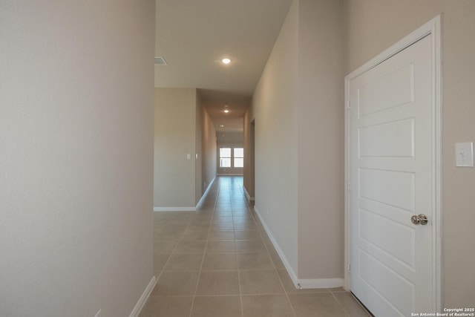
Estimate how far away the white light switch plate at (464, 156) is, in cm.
108.5
